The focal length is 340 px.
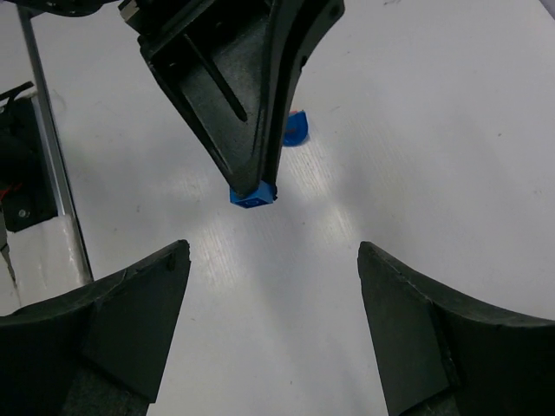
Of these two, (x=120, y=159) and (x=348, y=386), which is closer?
(x=348, y=386)

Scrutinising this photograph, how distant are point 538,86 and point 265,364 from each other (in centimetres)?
48.6

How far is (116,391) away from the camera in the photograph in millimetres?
86

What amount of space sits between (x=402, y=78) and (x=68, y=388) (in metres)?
0.485

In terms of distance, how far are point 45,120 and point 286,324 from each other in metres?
0.457

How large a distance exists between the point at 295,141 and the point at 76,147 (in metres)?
0.318

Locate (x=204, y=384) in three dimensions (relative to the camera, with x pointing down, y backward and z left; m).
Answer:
(0.209, -0.397, 0.094)

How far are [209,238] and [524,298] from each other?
37.5 centimetres

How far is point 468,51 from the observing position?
1.489ft

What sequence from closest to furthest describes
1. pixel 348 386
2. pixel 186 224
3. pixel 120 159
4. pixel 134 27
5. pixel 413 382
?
pixel 413 382 < pixel 134 27 < pixel 348 386 < pixel 186 224 < pixel 120 159

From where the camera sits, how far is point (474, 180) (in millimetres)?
414

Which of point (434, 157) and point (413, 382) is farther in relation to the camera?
point (434, 157)

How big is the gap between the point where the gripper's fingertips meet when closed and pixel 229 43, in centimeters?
10.1

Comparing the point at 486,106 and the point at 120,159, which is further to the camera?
the point at 120,159

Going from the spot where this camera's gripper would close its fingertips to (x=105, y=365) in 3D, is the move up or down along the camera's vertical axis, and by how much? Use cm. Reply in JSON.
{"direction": "down", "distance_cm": 1.9}

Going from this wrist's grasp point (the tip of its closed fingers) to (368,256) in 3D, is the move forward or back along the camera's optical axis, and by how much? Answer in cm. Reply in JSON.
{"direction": "back", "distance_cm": 2.2}

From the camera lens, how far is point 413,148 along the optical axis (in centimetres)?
43.2

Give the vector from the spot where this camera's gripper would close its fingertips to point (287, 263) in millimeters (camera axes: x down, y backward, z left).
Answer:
(52, -268, -9)

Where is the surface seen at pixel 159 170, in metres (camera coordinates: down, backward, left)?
(-0.049, -0.466, 0.171)

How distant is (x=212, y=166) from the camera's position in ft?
1.503

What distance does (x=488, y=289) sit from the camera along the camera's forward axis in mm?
385

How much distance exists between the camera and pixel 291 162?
0.446m

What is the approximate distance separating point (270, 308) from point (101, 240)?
24.3cm

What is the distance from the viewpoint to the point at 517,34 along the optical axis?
451 millimetres

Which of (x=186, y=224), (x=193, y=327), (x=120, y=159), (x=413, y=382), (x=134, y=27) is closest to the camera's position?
(x=413, y=382)

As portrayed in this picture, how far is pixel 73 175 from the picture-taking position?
0.480 meters

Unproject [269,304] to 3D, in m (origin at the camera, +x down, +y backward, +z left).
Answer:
(0.118, -0.409, 0.018)
